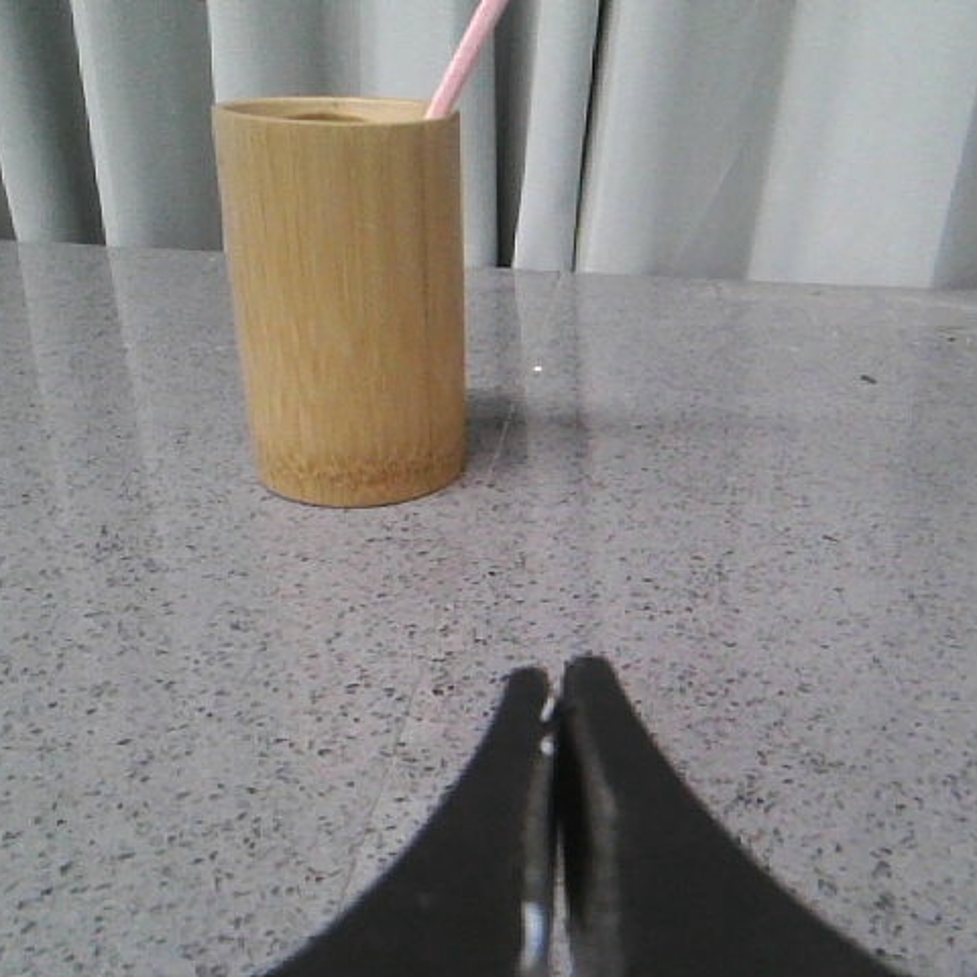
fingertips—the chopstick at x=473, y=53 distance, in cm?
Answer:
26.1 centimetres.
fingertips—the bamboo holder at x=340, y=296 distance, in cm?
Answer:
22.9 centimetres.
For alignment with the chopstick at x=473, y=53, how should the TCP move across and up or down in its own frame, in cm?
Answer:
3.0 centimetres to the left and 8.1 centimetres up.
